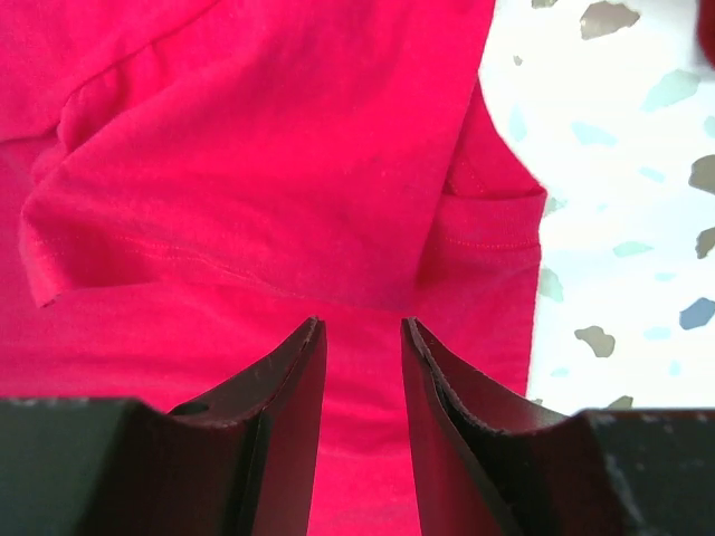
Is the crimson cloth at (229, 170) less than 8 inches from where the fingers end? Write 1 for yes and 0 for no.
1
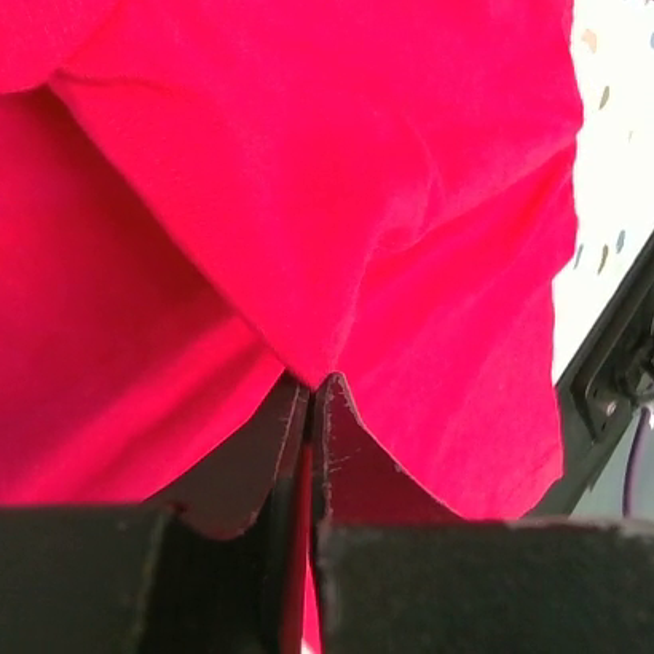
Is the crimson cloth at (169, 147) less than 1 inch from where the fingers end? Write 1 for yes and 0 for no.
0
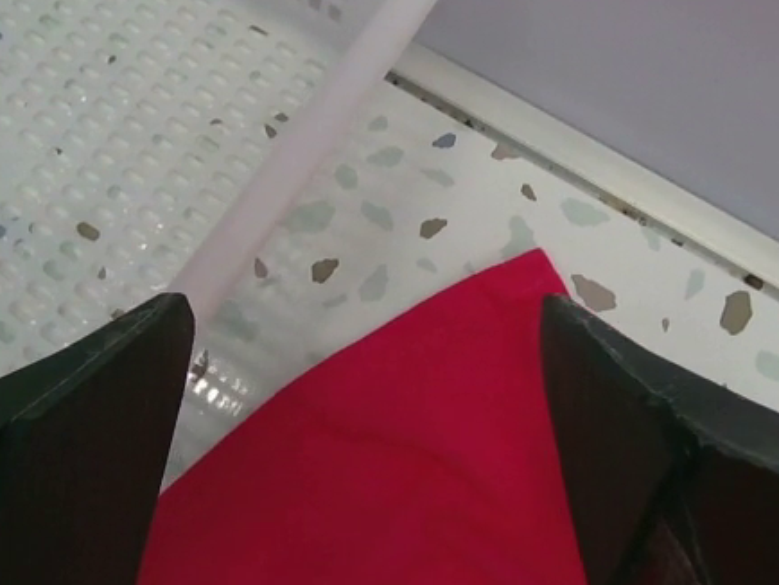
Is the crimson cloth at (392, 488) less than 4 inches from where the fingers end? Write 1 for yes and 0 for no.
0
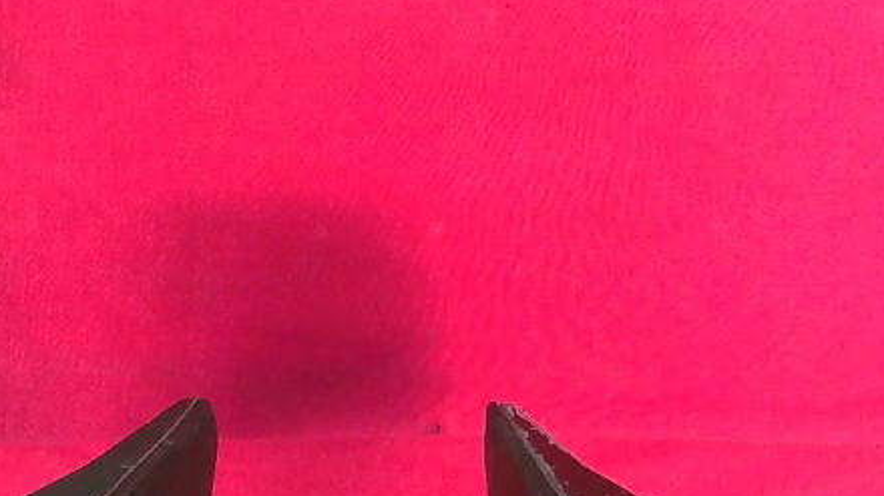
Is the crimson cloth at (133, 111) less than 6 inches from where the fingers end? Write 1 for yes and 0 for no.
1
